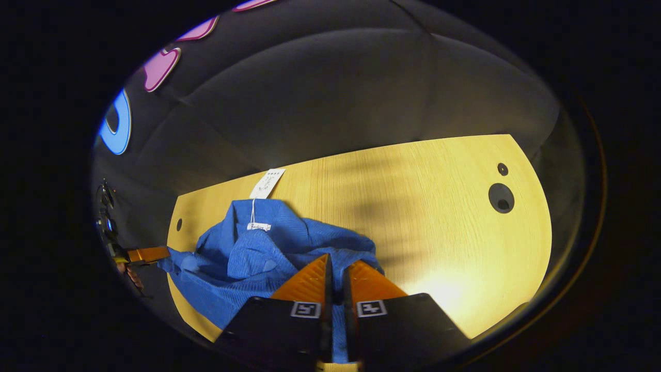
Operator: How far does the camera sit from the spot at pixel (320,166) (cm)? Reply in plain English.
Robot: Looking through the camera, the spot at pixel (320,166) is about 32.1 cm away.
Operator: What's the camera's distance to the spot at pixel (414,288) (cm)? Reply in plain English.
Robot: Seen from the camera, the spot at pixel (414,288) lies at a depth of 16.5 cm.
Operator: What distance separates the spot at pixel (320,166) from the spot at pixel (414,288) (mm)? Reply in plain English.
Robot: Going straight from the spot at pixel (320,166) to the spot at pixel (414,288) covers 288 mm.
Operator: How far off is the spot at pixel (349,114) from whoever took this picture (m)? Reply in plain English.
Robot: The spot at pixel (349,114) is at a depth of 0.244 m.
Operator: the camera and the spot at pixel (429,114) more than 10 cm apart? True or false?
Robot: true
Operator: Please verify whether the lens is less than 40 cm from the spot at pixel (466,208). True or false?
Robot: true
